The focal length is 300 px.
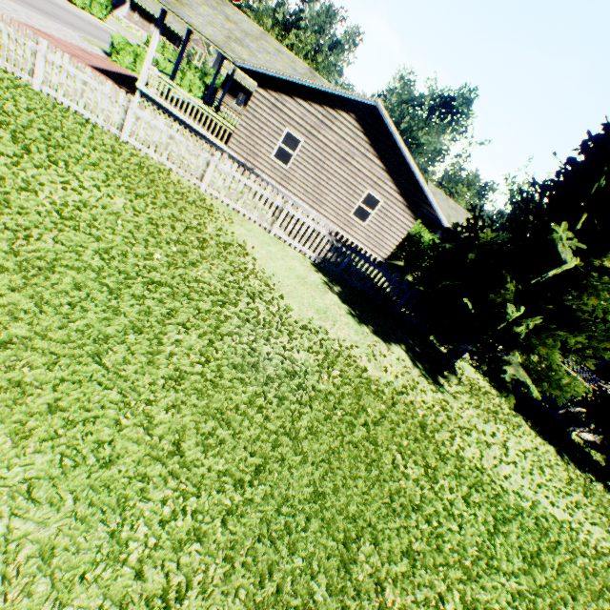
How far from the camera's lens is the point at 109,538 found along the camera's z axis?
7.30ft

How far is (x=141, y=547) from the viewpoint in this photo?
7.63 ft

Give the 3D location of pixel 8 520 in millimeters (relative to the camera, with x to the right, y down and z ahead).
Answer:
(-1985, 1443, 2039)

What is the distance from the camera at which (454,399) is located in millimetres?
8148

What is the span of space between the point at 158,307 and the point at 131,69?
3085 cm

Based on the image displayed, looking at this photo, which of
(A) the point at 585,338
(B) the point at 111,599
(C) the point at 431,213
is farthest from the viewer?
(C) the point at 431,213

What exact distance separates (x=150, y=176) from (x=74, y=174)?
212cm

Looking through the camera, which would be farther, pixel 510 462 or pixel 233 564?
pixel 510 462

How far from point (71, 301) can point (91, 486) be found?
6.83ft

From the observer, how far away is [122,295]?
403 centimetres

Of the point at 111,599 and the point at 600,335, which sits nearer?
the point at 111,599

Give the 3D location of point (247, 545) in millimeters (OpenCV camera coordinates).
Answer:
(-514, 2145, 2719)

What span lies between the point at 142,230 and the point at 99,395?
365 centimetres

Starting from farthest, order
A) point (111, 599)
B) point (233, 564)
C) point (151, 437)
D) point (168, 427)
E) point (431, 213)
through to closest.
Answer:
point (431, 213)
point (168, 427)
point (151, 437)
point (233, 564)
point (111, 599)

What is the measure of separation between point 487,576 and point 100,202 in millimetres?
8281

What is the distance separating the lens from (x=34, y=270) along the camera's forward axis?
3574mm

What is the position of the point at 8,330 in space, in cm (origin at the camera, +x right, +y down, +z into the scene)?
(-284, 24, 292)

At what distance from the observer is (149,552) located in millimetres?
2318

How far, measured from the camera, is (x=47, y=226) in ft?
13.9

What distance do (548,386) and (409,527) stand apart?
5746 mm

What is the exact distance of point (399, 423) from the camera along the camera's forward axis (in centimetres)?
561

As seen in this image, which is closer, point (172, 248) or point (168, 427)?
point (168, 427)

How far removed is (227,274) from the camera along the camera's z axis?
6.21m
